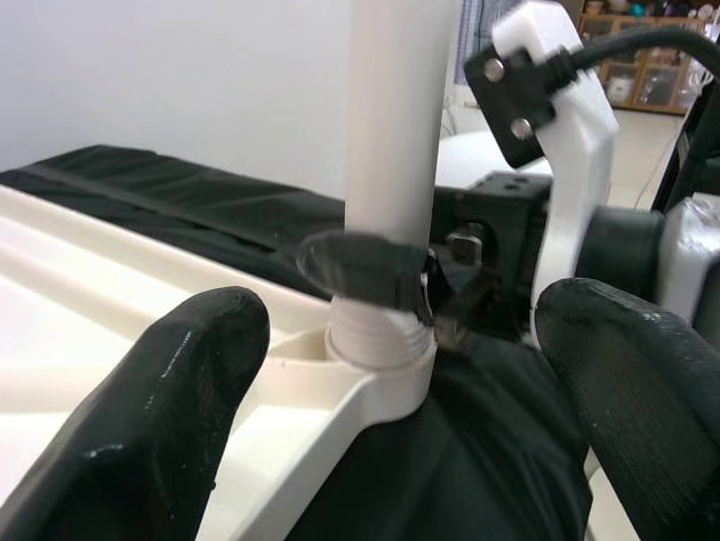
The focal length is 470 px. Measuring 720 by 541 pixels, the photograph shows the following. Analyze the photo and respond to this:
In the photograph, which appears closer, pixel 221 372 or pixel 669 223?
pixel 221 372

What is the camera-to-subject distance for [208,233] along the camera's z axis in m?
0.34

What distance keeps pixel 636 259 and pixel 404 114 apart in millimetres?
81

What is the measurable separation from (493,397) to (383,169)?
0.439ft

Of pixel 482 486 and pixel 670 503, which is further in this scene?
pixel 482 486

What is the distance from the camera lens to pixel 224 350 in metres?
0.08

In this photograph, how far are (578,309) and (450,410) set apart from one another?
0.15m

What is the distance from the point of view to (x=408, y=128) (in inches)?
5.82

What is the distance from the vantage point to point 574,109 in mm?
130

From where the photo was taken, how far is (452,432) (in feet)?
0.68

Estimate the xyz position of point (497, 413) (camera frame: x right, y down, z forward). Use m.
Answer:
(0.066, 0.068, 0.220)

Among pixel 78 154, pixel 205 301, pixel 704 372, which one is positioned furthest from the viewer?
pixel 78 154

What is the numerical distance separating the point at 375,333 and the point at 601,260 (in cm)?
8.3

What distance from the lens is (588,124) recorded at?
0.413 feet

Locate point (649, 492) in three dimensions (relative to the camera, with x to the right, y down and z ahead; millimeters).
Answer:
(42, 32, 66)

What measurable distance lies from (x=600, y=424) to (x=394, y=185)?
0.10m

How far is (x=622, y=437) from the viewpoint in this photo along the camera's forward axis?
7.1cm

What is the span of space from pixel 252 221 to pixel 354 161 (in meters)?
0.22

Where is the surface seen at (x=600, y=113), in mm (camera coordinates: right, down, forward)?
(72, -47, 138)

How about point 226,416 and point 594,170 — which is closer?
point 226,416

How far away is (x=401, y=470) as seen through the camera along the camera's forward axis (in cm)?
19.2

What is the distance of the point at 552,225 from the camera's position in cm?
13.5

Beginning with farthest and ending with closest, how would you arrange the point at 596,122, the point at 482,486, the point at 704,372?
the point at 482,486 → the point at 596,122 → the point at 704,372
